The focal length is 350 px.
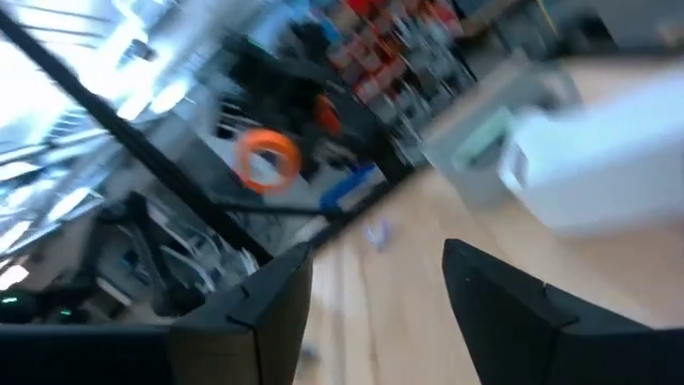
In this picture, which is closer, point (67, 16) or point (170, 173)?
point (170, 173)

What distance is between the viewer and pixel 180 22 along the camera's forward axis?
3.709 metres

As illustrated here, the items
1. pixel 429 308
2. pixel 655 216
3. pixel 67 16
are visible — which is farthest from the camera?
pixel 67 16

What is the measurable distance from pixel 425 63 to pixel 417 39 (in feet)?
0.527

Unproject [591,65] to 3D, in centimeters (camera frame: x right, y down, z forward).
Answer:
(40.4, -21.1, 55.9)

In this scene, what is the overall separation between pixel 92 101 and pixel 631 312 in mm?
860

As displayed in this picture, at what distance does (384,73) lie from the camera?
2.245 m

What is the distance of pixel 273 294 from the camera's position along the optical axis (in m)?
0.069

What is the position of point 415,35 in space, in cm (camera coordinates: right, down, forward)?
(44.8, -100.8, 218.4)

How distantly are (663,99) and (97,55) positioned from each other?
4.641 m

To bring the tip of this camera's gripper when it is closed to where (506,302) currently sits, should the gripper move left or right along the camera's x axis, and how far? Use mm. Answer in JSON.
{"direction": "right", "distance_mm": 23}

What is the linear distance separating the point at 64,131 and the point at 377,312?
482.6 cm

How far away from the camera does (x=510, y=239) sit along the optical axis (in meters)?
0.400

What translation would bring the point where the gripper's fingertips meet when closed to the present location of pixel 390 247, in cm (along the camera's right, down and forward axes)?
(6.6, 6.9, 46.4)

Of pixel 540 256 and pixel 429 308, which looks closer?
pixel 540 256

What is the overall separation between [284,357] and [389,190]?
2.231ft

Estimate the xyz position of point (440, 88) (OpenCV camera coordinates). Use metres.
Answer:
(0.635, -0.702, 2.274)

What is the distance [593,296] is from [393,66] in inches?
84.87

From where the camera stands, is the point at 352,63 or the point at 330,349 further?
the point at 352,63

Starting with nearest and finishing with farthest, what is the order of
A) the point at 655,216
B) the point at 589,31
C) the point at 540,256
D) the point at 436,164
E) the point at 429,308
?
the point at 655,216 → the point at 540,256 → the point at 429,308 → the point at 436,164 → the point at 589,31

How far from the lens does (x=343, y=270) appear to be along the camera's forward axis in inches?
24.75

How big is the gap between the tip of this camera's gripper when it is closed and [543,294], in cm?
5.0

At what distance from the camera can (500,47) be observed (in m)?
2.514

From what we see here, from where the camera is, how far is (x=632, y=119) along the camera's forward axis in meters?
0.353

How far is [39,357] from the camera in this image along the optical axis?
0.035 m

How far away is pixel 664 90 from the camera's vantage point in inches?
12.88

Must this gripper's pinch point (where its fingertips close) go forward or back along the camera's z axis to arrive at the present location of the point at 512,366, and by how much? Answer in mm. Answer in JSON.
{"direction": "back", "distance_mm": 39}
